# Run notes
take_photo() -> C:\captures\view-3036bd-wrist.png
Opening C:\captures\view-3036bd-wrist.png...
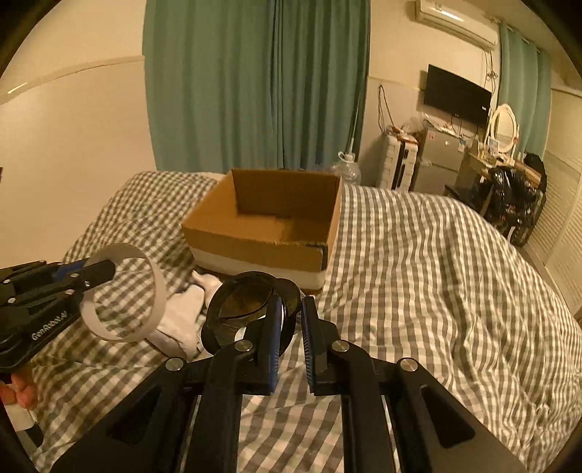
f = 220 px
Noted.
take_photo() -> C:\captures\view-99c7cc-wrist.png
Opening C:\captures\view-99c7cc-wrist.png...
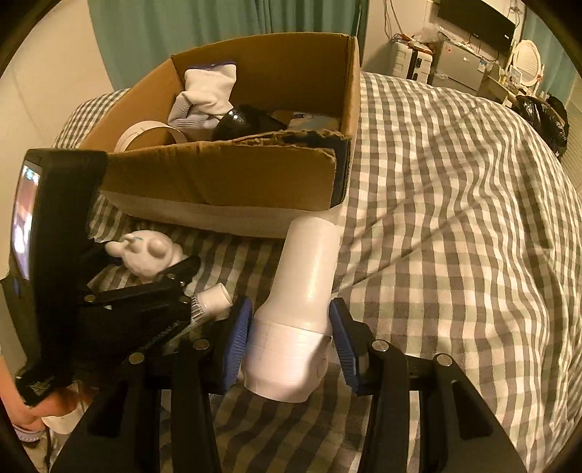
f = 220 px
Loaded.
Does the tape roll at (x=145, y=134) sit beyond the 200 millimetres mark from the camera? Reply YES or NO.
NO

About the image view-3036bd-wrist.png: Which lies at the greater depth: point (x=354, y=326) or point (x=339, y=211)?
point (x=339, y=211)

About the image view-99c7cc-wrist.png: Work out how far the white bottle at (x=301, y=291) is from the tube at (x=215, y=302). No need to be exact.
54 millimetres

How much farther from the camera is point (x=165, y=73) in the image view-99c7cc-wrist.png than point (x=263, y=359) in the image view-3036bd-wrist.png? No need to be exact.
87 millimetres

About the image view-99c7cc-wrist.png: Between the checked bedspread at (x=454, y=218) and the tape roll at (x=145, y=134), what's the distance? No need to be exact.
236 millimetres

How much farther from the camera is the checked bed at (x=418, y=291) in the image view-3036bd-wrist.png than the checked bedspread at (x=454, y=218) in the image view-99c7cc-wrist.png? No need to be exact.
120 millimetres

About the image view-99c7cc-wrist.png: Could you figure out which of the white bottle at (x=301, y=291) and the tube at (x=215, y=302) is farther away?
the tube

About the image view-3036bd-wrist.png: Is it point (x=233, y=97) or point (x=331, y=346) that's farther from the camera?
point (x=233, y=97)

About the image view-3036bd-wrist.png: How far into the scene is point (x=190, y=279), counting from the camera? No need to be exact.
305 millimetres

